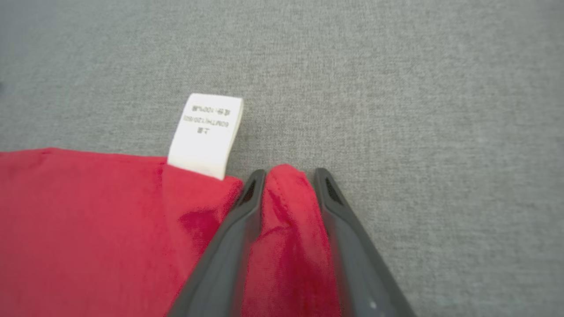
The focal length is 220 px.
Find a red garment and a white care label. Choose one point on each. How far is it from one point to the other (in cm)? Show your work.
Red garment: pixel (88, 220), depth: about 10.7 cm
White care label: pixel (204, 134), depth: about 8.8 cm
Difference across the image: about 7.9 cm
Depth difference = 10.7 - 8.8 = 1.9 cm
Straight-line distance = sqrt(difference across the image^2 + depth difference^2) = sqrt(7.9^2 + 1.9^2) = 8.1 cm
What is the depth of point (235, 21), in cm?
13.7
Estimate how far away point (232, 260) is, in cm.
6.5
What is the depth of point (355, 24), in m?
0.123
